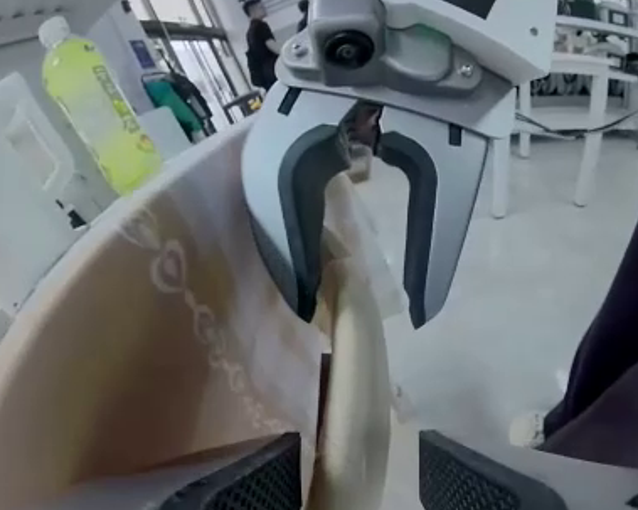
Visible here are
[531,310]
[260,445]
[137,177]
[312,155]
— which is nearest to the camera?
[260,445]

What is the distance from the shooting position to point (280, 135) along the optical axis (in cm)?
11.4

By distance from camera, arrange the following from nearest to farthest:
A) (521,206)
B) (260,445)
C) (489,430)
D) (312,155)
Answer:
1. (260,445)
2. (312,155)
3. (489,430)
4. (521,206)

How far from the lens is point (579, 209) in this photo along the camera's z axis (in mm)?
932

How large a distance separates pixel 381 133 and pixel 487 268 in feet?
3.364

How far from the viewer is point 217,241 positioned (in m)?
0.108

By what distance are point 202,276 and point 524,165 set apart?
6.404ft

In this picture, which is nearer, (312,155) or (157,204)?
(157,204)

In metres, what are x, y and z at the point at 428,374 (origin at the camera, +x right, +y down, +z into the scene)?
(0.345, 0.371, 0.691)

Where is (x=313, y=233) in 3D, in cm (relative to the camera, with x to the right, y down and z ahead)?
(-0.3, -1.1, 12.9)

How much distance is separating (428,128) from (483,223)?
4.083 feet

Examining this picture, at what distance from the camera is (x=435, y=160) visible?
10.5 cm

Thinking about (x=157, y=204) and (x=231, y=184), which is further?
(x=231, y=184)

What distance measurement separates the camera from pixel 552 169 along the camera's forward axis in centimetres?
123.7

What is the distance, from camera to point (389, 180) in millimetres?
1770

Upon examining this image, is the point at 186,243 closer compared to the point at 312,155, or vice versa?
the point at 186,243

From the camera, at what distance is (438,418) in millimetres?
577

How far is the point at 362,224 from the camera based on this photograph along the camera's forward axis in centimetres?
38.3

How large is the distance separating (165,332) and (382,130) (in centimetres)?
11.5

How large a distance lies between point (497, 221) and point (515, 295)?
1.526 ft

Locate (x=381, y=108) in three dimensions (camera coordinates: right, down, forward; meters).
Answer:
(0.027, -0.068, 0.111)

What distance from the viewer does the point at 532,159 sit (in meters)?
1.385

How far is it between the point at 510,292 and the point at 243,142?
999 millimetres
